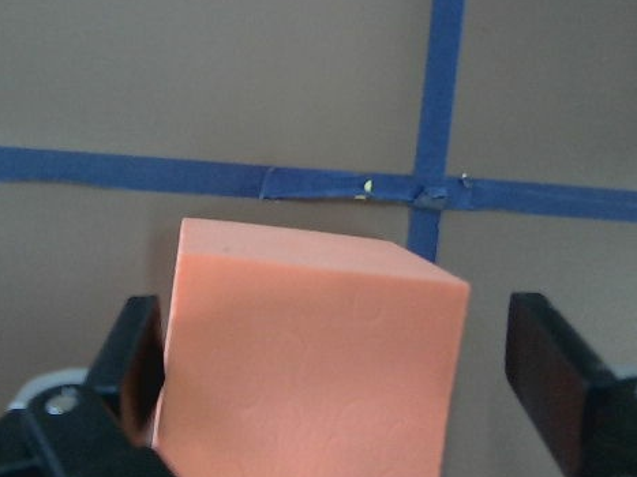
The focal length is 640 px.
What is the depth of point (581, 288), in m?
0.204
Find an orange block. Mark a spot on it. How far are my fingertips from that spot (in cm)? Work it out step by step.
Where the fingertips would meet: at (334, 319), depth ≈ 15.9 cm
Orange block: at (311, 350), depth ≈ 13.1 cm
Forward = object depth - fingertip depth = 13.1 - 15.9 = -2.8 cm
Right of the fingertips ≈ -0.7 cm
Down from the fingertips ≈ 0.0 cm
Distance = sqrt(forward^2 + right^2 + down^2) = sqrt((-2.8)^2 + (-0.7)^2 + 0.0^2) = 2.9 cm
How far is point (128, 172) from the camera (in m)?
0.185
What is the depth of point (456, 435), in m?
0.201
